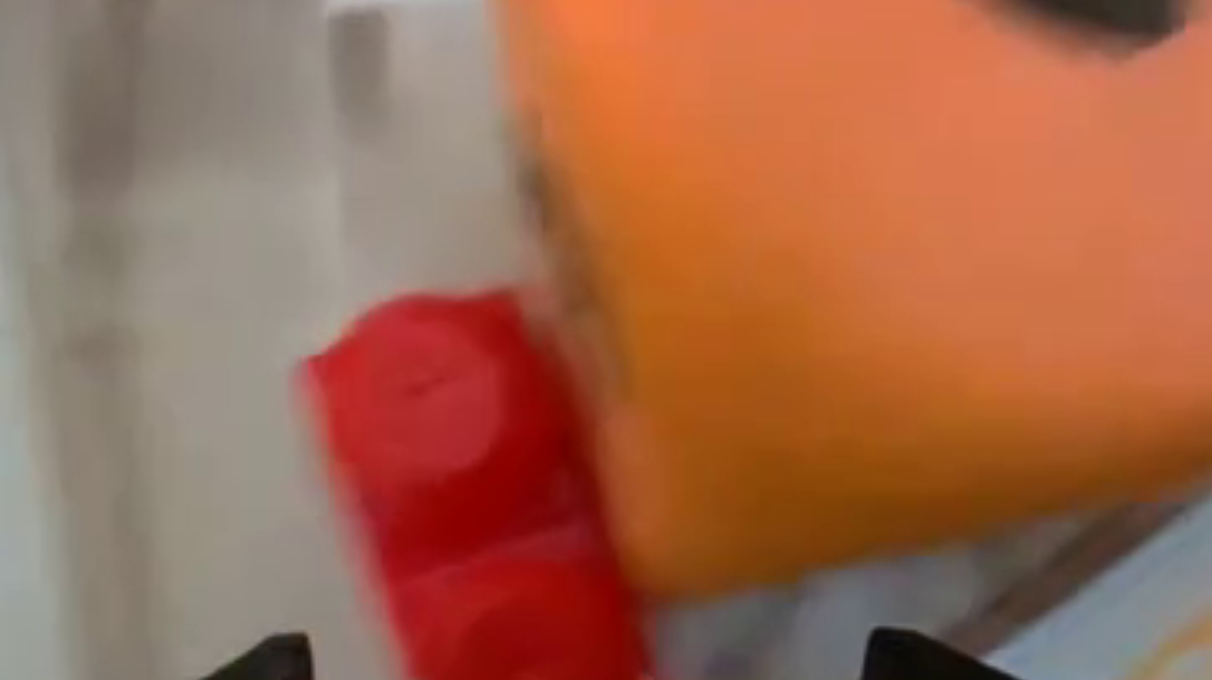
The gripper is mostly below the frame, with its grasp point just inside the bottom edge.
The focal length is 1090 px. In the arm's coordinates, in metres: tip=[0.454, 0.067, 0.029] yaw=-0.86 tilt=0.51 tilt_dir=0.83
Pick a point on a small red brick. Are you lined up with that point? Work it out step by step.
Small red brick: pixel (487, 557)
Spot straight below the gripper: (597, 673)
Error right in the image ~ -0.012 m
Error up in the image ~ 0.013 m
Image right, in the arm's axes = (cos(yaw), sin(yaw)) = (cos(-0.86), sin(-0.86)) = (0.652, -0.758)
Image up, in the arm's axes = (-sin(yaw), cos(yaw)) = (0.758, 0.652)
Move = error right * image right + error up * image up = -0.012 * (0.652, -0.758) + 0.013 * (0.758, 0.652) = (0.002, 0.018) m
Goal = tip + move = (0.454, 0.067) + (0.002, 0.018) = (0.456, 0.085) m
Distance to move = sqrt(0.002**2 + 0.018**2) = 0.018 m
Lined up (within 0.02 m)? 0.018 < 0.02, so yes
